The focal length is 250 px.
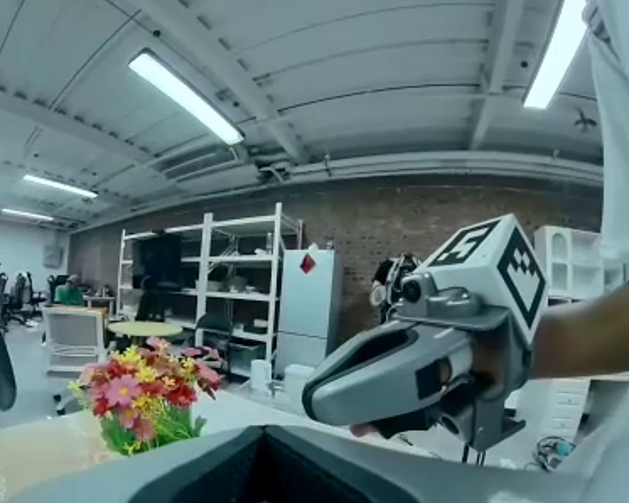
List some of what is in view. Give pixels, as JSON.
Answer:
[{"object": "flower", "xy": [140, 390]}]

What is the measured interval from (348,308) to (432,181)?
5.765ft

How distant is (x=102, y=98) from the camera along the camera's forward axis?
1.947 metres

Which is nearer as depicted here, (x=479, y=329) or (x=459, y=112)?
(x=479, y=329)

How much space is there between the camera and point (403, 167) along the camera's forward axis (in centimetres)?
278.8

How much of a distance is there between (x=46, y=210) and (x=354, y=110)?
6159 mm

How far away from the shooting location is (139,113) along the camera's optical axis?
91.48 inches

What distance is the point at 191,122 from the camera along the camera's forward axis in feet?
8.700

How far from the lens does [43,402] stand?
110.0 centimetres

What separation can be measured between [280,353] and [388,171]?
7.458 ft

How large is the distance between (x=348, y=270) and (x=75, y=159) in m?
4.320

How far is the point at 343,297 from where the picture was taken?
3.002m

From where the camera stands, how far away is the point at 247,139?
9.964 ft

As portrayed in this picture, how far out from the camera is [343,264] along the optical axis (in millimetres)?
2996

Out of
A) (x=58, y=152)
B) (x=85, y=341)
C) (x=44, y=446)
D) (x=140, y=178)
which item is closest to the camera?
(x=44, y=446)

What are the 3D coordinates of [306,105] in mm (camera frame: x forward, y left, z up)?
(2506, 39, 1469)

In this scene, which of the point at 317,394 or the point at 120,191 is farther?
the point at 120,191

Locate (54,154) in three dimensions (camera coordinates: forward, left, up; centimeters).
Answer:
(256.5, 365.1, 169.4)
